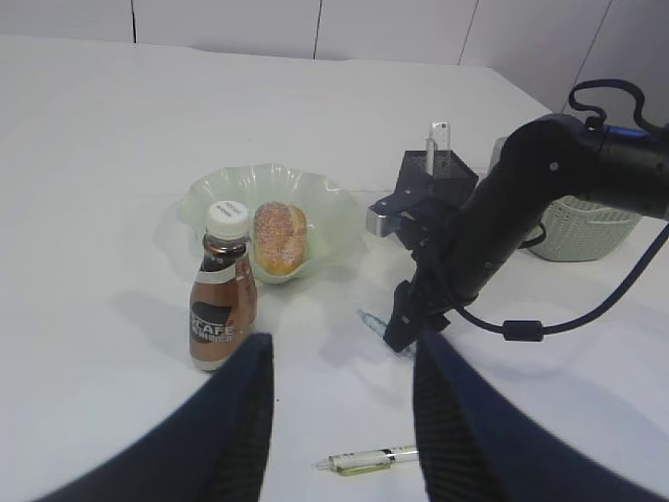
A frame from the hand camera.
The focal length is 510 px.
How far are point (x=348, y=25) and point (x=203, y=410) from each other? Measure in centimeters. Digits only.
126.2
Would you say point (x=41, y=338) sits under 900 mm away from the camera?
Yep.
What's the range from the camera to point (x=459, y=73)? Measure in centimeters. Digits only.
133.0
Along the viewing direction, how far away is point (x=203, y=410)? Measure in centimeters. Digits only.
8.5
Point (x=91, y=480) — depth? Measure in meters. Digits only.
0.066
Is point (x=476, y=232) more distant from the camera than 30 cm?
Yep.
